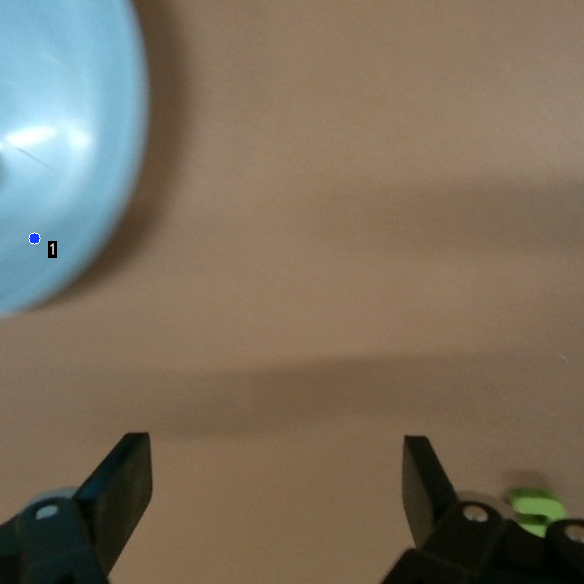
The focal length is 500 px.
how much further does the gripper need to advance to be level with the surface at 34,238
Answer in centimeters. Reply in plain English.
About 6.0 cm, forward only.
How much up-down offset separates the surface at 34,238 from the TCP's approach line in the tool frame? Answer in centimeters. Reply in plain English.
That's 7.6 cm up, gripper frame.
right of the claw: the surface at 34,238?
No
